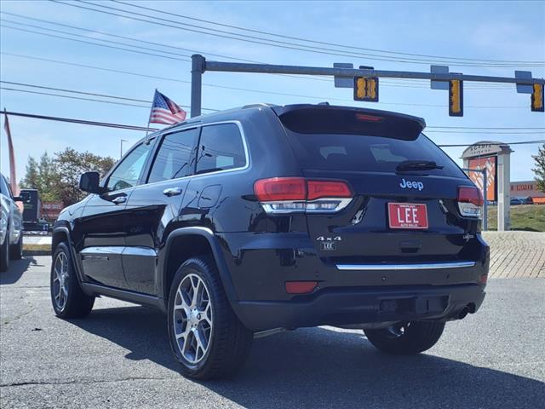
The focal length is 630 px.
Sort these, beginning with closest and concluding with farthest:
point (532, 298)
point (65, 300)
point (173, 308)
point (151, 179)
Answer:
point (173, 308) → point (151, 179) → point (65, 300) → point (532, 298)

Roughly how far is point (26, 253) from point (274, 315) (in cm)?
1544

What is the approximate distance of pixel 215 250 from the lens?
4055 millimetres

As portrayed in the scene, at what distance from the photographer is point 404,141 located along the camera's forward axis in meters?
4.61

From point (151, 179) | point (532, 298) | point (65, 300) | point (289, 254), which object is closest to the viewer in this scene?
point (289, 254)

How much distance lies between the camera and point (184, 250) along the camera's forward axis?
4660mm

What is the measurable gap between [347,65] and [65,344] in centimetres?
1434

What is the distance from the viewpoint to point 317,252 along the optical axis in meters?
3.73

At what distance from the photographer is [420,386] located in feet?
14.0

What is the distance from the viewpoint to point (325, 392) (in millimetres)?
4105

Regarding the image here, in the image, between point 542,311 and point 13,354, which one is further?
point 542,311

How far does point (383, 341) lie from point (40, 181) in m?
77.0

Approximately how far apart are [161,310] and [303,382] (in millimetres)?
1246

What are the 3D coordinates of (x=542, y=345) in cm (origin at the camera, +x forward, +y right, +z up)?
(570, 245, -128)

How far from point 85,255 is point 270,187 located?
10.1 ft

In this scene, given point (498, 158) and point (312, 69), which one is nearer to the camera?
point (312, 69)

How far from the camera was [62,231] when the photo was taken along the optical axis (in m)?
6.87

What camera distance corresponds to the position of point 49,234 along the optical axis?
3741 centimetres

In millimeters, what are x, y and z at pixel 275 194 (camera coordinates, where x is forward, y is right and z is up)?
(3801, 18, 59)

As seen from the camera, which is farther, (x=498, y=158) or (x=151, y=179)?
(x=498, y=158)

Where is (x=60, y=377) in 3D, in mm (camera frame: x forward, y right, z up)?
(4352, -1472, -1200)

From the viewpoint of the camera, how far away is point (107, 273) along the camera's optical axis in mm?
5762

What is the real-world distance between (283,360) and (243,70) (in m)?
12.3
